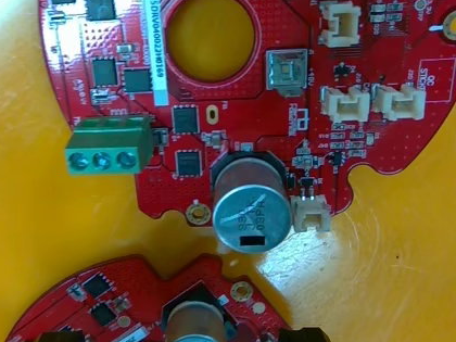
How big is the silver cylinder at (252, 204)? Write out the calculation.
Physical span ≈ 2.0 cm
Edges: (252, 157), (252, 252)
Span in pixels = 252 - 157 = 95 px
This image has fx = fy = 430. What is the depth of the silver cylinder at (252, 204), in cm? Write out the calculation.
Depth = focal length × physical span / span in pixels = 430 × 2.0 / 95 = 9.1 cm
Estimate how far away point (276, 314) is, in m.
0.118
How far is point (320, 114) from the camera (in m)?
0.094
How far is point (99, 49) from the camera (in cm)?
9.3
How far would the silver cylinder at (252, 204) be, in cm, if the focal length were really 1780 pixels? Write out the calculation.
Depth = focal length × physical span / span in pixels = 1780 × 2.0 / 95 = 37.5 cm
